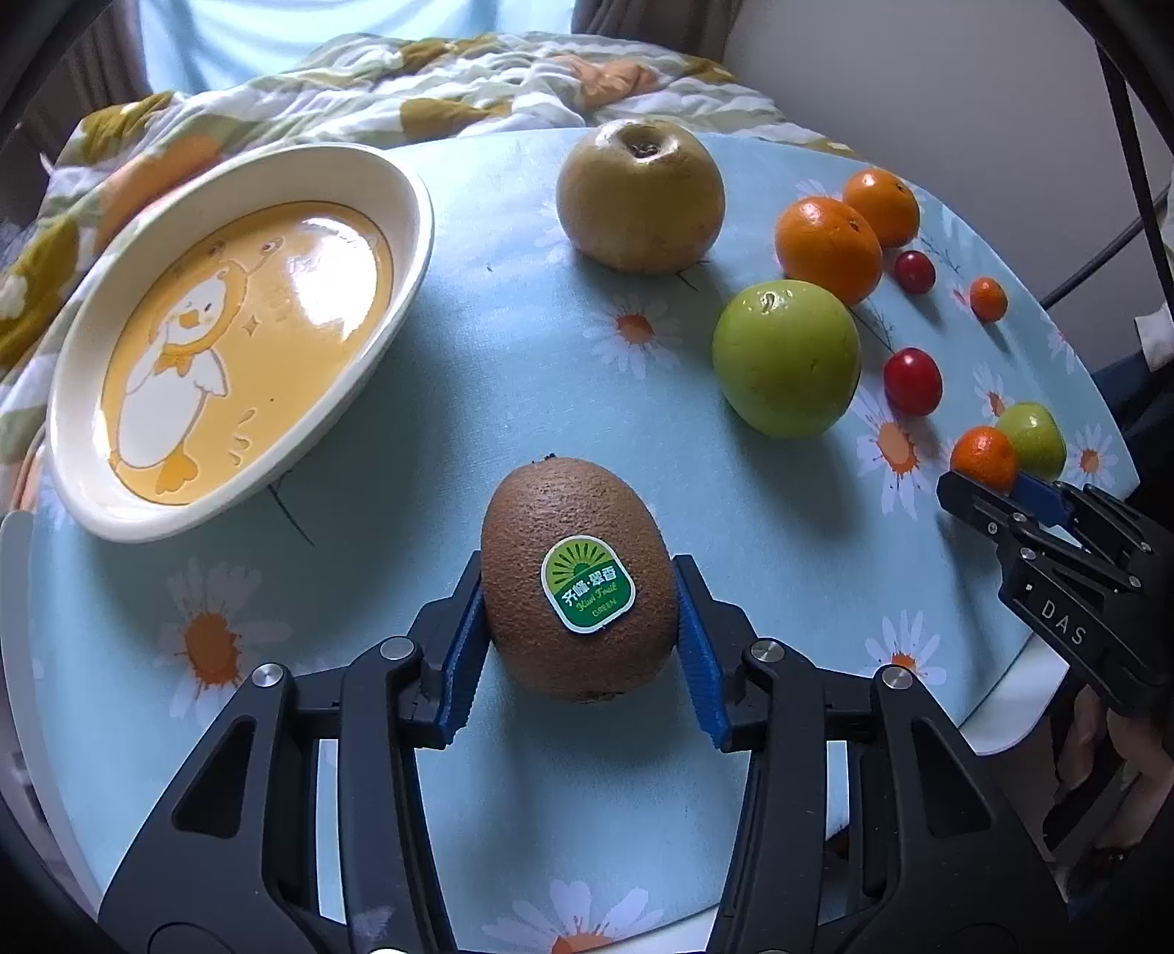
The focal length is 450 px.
Q1. The brown kiwi @ (580,573) is fixed in place. Closer to the camera or farther from it: which way does the brown pear @ (640,199) have to go to reach it?
A1. closer

Q2. In the image, should the brown pear @ (640,199) move up or down to reach the brown kiwi @ (580,573)?
A2. down

Q3. Camera stays still; the green apple @ (787,358) moves. Right or left to be horizontally centred?
A3. left

